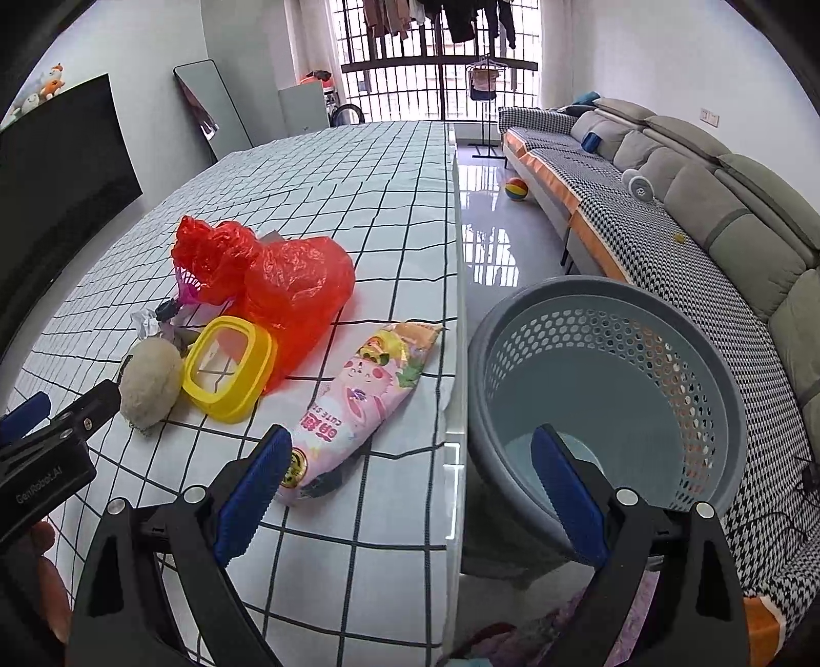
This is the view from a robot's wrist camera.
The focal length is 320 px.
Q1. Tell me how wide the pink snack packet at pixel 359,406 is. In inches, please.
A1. 1.3 in

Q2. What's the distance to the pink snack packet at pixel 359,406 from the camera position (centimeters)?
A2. 14.7 cm

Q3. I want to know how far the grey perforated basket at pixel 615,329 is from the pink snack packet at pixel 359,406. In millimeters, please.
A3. 294 mm

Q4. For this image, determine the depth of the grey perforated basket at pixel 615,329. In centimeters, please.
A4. 29.4 cm

